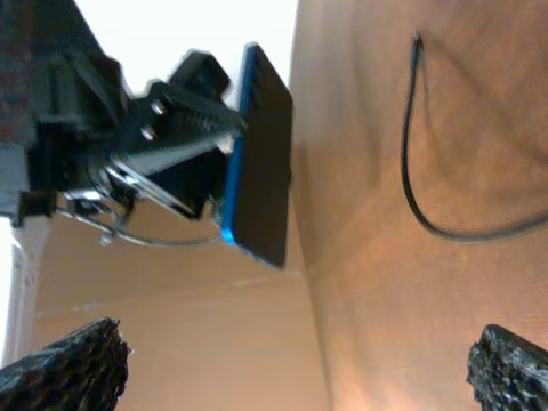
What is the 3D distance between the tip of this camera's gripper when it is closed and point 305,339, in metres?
0.950

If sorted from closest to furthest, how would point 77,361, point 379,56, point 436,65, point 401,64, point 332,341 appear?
point 77,361 → point 436,65 → point 401,64 → point 379,56 → point 332,341

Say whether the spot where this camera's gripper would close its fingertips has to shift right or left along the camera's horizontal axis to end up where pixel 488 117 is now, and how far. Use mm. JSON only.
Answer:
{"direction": "right", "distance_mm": 116}

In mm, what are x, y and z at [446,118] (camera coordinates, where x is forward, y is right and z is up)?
(244, 118, 60)

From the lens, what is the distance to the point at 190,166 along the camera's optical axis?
1.027ft

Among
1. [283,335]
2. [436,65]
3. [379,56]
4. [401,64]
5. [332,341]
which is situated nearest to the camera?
[436,65]

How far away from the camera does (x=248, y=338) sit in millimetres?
989

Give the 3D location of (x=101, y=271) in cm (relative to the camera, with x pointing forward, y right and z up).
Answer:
(106.0, -47.6, -18.2)

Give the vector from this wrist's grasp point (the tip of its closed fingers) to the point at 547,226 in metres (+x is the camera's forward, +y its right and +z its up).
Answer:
(0.075, 0.126, 0.024)

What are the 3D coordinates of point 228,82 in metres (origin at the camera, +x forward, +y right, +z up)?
(0.345, -0.041, 0.113)

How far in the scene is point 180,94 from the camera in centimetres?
25.3

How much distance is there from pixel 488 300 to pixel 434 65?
163mm

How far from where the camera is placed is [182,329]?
100.2 cm

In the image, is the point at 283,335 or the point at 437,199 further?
the point at 283,335

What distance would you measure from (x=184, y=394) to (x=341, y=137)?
790 millimetres

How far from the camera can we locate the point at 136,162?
25.0 centimetres

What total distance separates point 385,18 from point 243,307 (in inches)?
33.19

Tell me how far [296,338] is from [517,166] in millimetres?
888

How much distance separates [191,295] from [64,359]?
99.5 centimetres

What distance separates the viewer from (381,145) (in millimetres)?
367

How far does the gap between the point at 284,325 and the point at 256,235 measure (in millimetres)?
817

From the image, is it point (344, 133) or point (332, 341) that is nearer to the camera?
point (344, 133)

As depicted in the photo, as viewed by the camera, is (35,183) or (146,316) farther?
(146,316)

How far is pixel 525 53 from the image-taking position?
0.558 feet

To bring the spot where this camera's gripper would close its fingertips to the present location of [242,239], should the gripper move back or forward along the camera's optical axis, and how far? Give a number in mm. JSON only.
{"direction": "forward", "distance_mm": 130}

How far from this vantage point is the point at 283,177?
0.943 ft

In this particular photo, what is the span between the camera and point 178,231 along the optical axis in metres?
1.080
